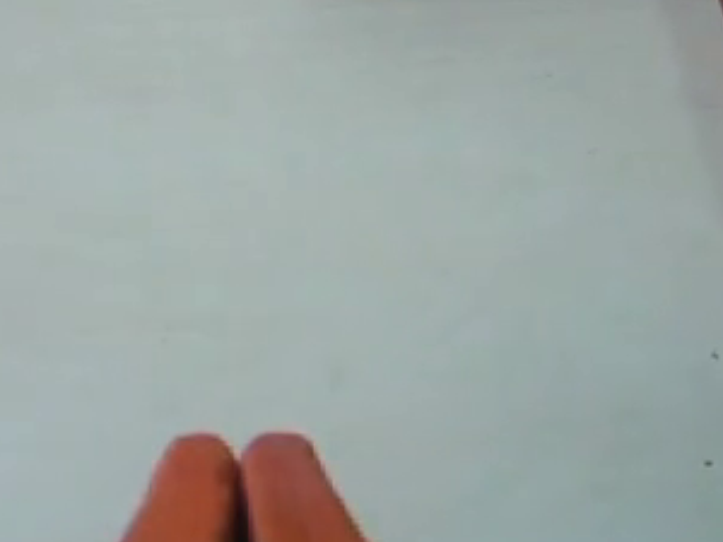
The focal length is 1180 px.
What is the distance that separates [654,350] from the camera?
0.34 m

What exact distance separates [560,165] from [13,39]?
0.539 ft

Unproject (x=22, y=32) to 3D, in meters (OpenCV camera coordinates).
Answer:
(-0.099, -0.070, 0.339)

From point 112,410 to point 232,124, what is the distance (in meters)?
0.09

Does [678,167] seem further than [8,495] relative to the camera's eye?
Yes

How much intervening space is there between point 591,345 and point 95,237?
142mm

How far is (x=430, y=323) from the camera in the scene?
335mm

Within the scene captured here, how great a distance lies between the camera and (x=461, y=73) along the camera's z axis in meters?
0.35

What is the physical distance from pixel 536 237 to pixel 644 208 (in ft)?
0.11

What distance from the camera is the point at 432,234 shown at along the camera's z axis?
13.46 inches

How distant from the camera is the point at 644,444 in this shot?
336 millimetres

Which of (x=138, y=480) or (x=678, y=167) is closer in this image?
(x=138, y=480)

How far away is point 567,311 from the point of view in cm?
34.2

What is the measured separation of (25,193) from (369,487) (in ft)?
0.41

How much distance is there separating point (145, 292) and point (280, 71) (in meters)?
0.08

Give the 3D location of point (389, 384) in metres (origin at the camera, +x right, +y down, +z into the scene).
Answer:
(0.007, 0.031, 0.330)

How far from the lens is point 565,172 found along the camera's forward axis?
352 millimetres

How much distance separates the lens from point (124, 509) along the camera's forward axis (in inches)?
12.26

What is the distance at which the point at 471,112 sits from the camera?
1.157 ft

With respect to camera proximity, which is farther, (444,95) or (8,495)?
(444,95)

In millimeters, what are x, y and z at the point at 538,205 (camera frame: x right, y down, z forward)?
(50, -19, 349)
